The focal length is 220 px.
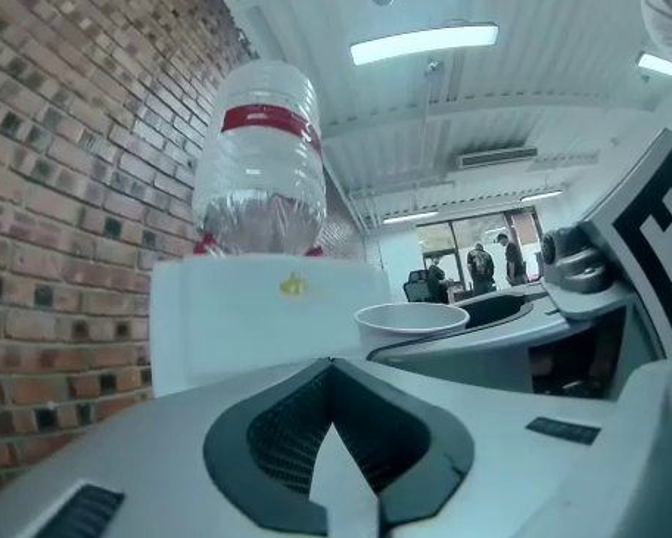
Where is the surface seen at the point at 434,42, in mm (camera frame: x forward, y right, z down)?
(955, 667, -1482)

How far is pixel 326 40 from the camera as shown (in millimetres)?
1248

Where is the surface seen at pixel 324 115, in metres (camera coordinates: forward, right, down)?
(2.059, -0.120, -1.650)

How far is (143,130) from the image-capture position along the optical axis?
1.383 feet

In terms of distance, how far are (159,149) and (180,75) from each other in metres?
0.323

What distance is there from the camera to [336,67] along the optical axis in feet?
4.930

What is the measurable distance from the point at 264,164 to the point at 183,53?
0.798 metres

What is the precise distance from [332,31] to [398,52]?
0.611 m

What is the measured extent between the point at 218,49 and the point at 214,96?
307 millimetres

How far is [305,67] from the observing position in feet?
4.864

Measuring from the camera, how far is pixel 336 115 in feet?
6.787

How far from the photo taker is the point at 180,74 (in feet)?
1.644

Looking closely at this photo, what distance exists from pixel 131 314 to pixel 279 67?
64.4 centimetres

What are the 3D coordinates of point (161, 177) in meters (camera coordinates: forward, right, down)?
(0.500, -0.498, -0.246)

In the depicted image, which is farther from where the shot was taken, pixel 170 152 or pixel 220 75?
pixel 220 75

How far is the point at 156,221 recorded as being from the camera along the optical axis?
495mm

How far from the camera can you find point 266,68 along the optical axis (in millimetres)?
329

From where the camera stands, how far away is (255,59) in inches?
38.33

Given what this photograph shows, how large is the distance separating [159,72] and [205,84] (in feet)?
0.784
